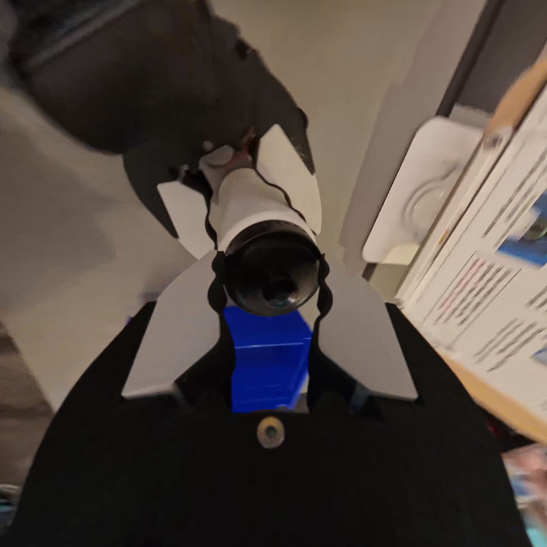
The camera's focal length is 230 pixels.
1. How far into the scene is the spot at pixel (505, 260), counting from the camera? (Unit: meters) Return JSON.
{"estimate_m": 0.236}
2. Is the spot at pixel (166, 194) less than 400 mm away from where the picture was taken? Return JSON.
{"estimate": true}
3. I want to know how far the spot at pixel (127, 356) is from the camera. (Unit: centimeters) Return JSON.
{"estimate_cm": 6.9}
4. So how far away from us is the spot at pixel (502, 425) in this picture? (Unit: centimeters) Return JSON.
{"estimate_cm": 191.1}
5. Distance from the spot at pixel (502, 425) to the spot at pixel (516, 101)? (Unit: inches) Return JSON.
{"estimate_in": 109.9}
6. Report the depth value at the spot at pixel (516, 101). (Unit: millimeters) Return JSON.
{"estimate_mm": 203}
